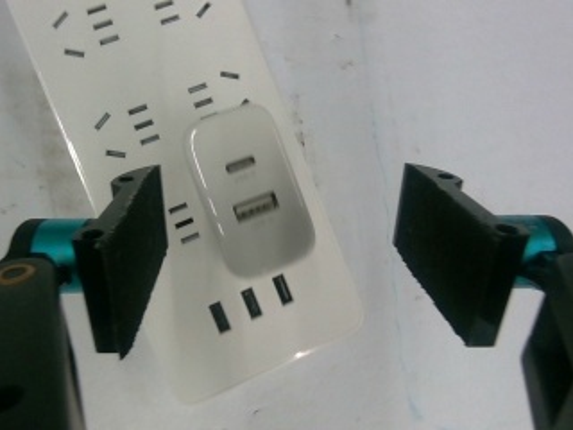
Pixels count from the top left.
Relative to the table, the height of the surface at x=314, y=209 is 3.0 cm.
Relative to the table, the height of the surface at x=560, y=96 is 0.0 cm.
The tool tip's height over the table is 7.6 cm.
